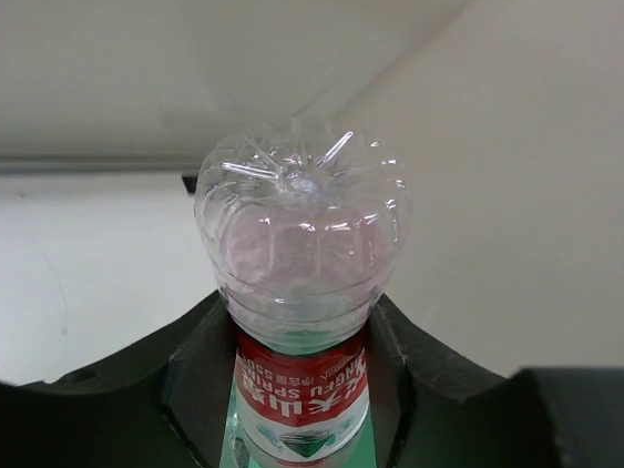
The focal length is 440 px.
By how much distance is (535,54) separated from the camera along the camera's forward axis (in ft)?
1.673

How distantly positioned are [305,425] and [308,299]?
0.179ft

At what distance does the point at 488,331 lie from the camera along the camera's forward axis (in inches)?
23.15

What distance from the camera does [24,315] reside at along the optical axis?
41.6 centimetres

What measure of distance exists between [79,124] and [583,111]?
1.848ft

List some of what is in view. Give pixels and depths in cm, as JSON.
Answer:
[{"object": "bottle", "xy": [299, 233], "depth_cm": 11.7}]

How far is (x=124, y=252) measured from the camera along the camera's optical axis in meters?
0.514

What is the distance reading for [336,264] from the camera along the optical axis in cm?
11.6

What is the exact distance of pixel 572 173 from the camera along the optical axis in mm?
502

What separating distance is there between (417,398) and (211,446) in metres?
0.067

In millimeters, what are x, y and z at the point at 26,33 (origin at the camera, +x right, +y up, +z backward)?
(-230, 161, -353)

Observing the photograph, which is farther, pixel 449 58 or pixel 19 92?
pixel 449 58

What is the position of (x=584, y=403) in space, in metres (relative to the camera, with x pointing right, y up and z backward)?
(0.020, -0.012, -0.031)

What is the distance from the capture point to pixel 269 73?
54.5cm

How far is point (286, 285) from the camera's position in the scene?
113mm

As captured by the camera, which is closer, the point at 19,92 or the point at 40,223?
the point at 19,92

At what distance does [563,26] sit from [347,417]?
1.726ft

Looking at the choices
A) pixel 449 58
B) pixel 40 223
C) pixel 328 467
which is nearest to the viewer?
pixel 328 467
